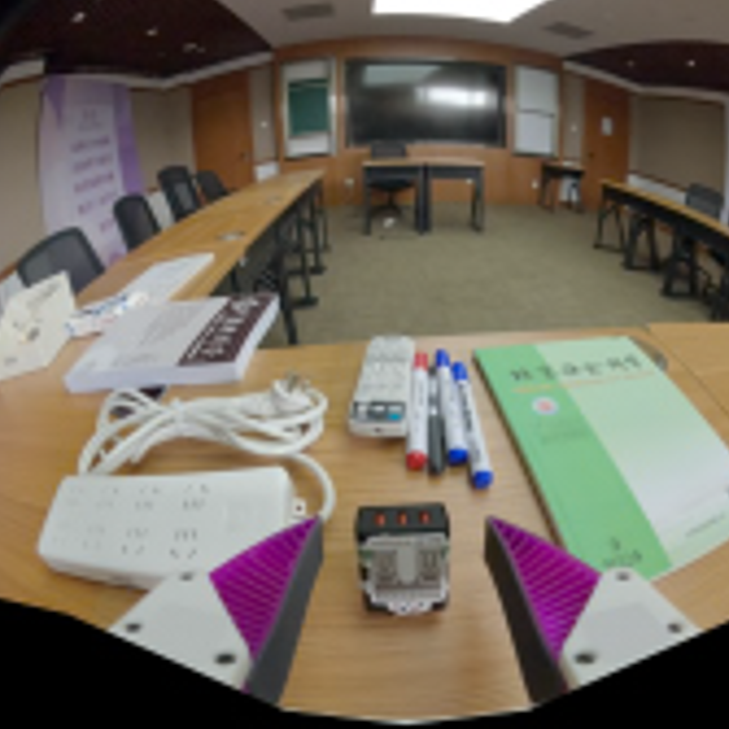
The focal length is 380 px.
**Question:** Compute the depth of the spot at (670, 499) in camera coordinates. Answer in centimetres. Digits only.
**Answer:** 20.1

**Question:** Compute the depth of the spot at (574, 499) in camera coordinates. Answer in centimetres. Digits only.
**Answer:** 22.3

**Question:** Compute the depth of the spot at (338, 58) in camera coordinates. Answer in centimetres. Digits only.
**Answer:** 394.4

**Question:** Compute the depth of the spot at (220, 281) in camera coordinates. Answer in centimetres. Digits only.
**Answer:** 79.2

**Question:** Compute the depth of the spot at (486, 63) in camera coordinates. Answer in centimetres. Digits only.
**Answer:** 392.4

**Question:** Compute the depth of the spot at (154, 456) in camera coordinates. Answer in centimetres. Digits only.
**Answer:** 30.3

